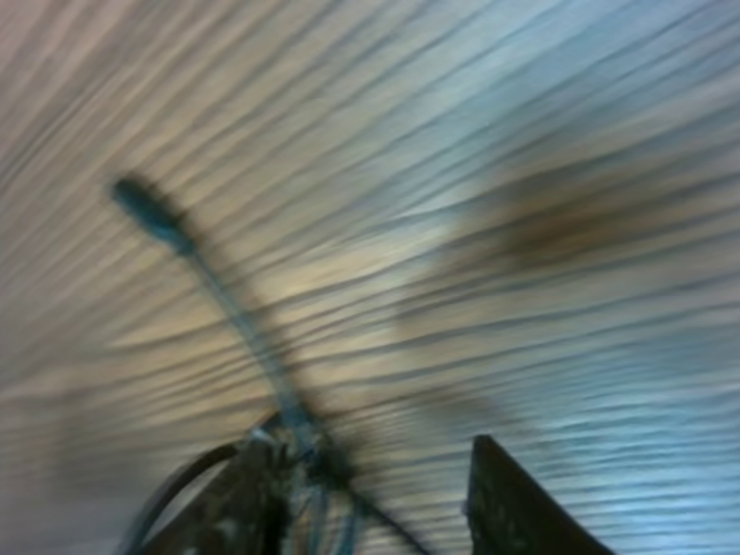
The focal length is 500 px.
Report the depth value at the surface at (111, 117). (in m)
That's 0.174m.

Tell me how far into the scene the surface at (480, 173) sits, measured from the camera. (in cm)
Roughly 13.1cm.

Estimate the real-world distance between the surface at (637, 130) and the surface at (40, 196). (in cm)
I get 20.7cm.

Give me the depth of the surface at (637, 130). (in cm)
Estimated at 11.4cm.

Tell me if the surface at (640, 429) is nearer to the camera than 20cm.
Yes.

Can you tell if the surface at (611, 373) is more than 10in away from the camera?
No.

